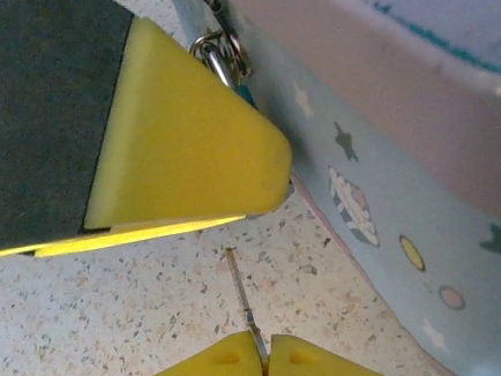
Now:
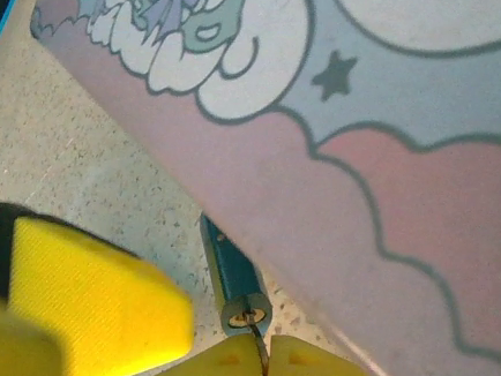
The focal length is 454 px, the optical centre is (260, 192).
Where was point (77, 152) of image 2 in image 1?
hidden
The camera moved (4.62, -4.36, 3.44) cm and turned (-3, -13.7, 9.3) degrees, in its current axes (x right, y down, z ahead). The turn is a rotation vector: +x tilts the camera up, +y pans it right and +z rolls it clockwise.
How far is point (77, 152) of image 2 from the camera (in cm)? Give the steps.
Match in image 1: hidden, so can't triangulate
Estimated depth ≈ 27.2 cm
